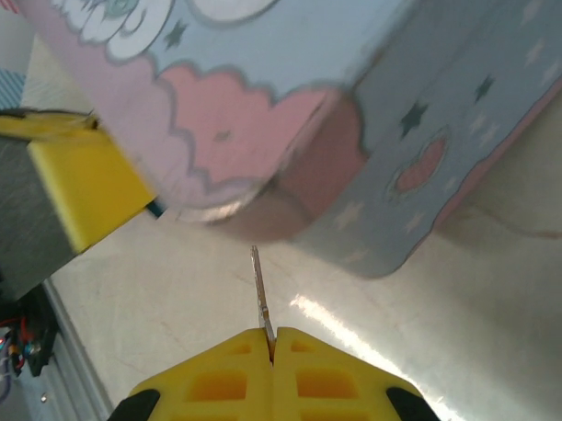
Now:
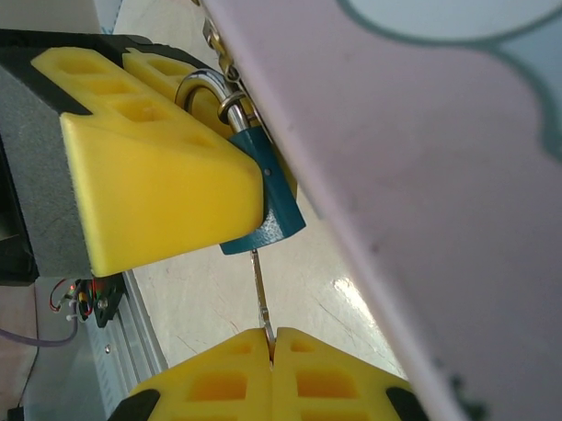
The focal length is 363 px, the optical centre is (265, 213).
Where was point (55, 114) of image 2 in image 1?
moved
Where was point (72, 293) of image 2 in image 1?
[0, 348]
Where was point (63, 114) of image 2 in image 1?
moved
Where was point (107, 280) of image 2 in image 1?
[38, 324]
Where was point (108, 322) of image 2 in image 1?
[44, 368]
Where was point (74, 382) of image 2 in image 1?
out of view
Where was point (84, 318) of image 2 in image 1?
[17, 374]
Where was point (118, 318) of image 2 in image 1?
[53, 362]
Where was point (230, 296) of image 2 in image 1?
[159, 297]
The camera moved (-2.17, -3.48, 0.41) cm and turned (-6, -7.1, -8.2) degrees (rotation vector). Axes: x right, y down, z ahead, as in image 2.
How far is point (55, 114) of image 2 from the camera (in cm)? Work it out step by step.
Same point in image 1: it moved, so can't triangulate
Depth by eye ≈ 6.6 cm
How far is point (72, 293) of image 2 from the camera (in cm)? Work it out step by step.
Same point in image 1: (0, 348)
Lens distortion: small
With the camera's turn undone = (0, 348) rotated by (6, 7.1, 8.2) degrees = (57, 266)
Shift in y = 266 - 293 = -27 px
Pixels from centre = 266 - 213 = 53 px
Depth = (focal length × move down - pixels from centre × move ahead) / shift = (363 × (-3.48) - 53 × 0.41) / (-27) = (-1263.24 - 21.73) / (-27) = -1284.97 / (-27) = 47.6 cm
